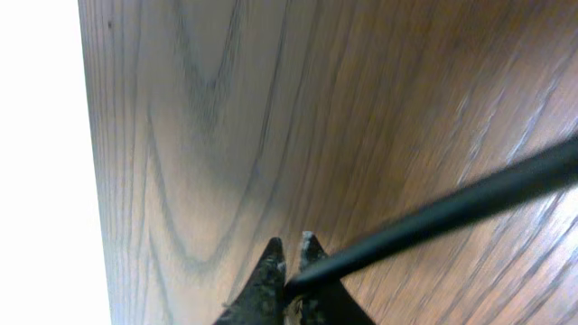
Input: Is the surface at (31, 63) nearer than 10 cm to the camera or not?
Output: no
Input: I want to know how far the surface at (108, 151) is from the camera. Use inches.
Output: 8.1 in
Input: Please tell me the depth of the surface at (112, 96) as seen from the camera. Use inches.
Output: 7.3 in
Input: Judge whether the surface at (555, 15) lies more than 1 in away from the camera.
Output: yes
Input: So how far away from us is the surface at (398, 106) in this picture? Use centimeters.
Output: 9.7 cm
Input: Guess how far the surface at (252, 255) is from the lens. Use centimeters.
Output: 15.5 cm
